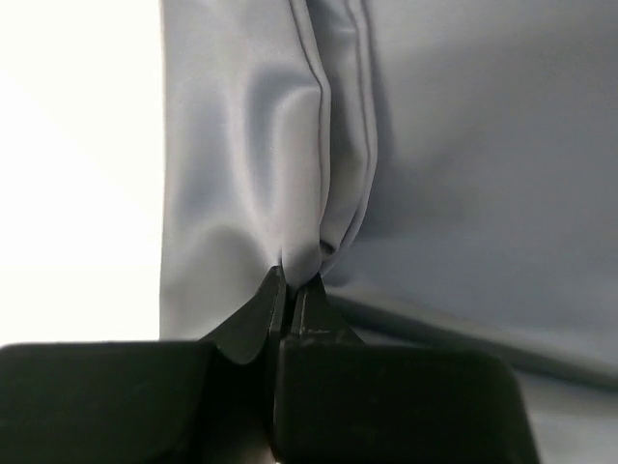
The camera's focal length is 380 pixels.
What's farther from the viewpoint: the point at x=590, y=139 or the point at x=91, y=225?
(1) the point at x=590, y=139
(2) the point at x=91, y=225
(2)
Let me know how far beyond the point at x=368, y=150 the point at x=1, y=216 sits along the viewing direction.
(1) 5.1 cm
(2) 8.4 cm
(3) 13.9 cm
(2)
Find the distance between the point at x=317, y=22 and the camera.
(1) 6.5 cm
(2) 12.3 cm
(2)
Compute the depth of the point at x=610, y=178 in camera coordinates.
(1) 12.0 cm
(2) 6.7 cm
(1)
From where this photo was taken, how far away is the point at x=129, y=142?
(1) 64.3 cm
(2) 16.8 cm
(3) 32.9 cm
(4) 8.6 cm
(2)
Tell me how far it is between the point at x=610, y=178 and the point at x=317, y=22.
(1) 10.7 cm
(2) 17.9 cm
(1)
